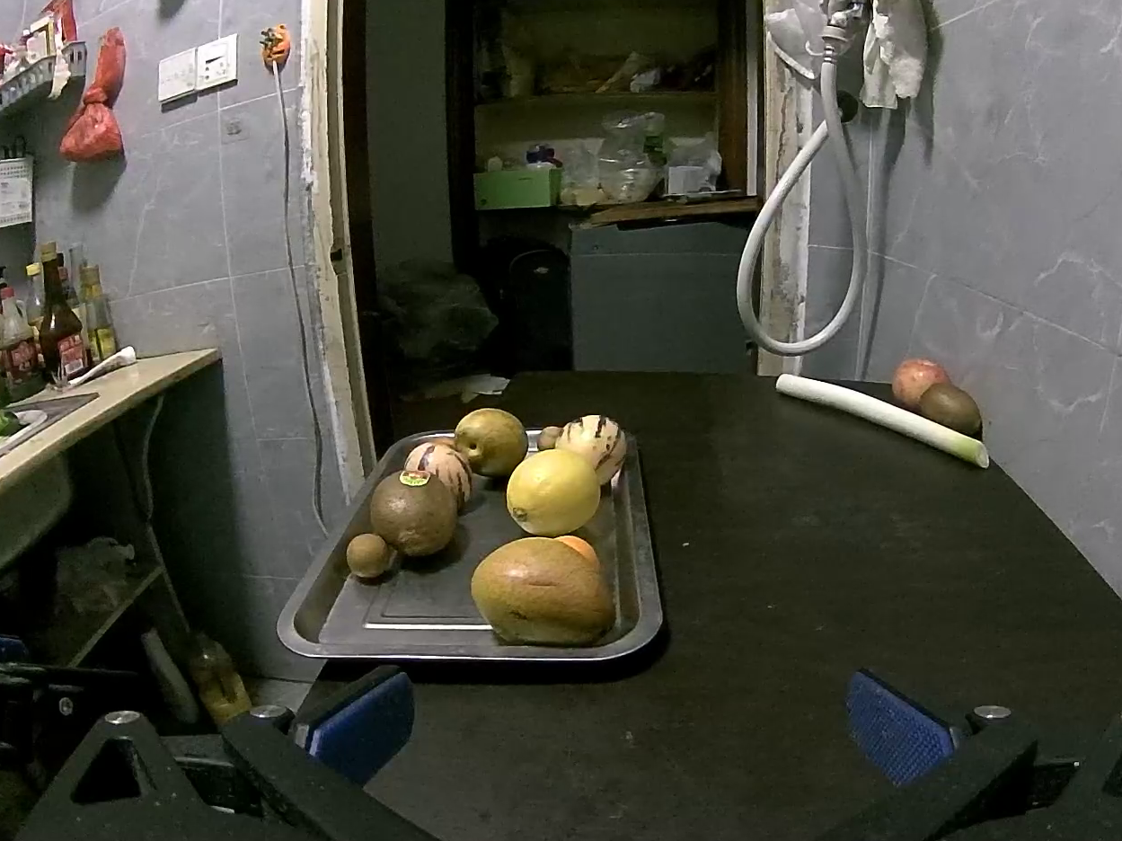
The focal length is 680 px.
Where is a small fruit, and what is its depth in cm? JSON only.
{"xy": [555, 493], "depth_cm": 40.6}
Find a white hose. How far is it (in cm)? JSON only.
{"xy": [829, 128], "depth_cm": 71.6}
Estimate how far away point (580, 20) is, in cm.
178.2
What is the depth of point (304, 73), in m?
0.81
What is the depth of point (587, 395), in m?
0.69
